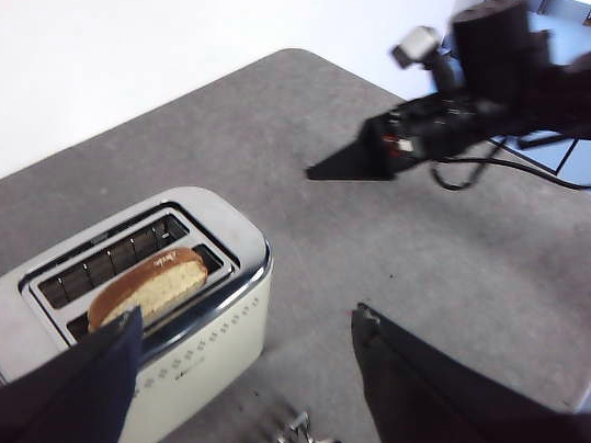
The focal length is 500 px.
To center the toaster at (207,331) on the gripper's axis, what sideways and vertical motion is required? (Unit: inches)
1.4 inches left, 6.6 inches down
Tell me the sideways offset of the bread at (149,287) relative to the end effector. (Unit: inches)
3.1 inches left
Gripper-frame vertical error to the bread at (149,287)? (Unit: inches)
4.6 inches down
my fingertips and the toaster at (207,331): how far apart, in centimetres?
30.7 centimetres
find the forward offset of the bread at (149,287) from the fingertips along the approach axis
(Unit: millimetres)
235 millimetres
